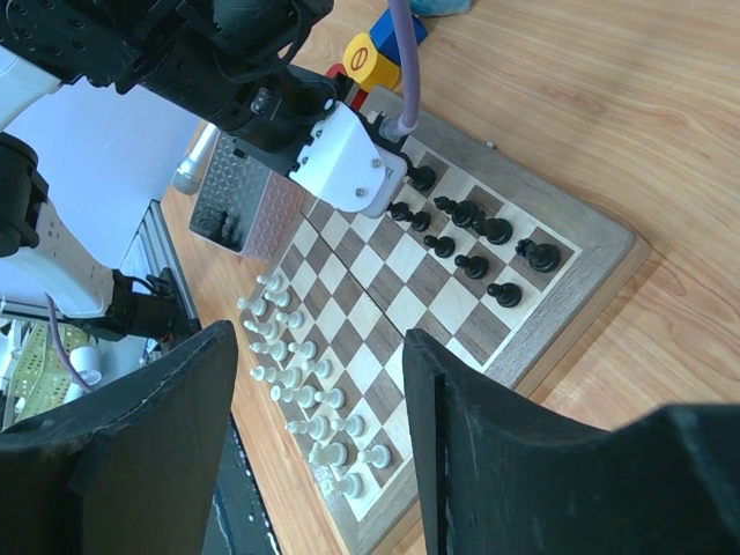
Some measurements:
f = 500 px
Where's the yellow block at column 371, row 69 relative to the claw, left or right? right
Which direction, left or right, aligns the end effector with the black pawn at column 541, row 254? right
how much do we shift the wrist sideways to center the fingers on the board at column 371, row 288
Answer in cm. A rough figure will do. right 3 cm
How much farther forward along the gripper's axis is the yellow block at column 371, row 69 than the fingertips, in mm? 364 mm
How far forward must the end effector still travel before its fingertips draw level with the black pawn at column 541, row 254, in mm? 114 mm
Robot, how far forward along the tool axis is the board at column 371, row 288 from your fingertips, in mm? 168 mm
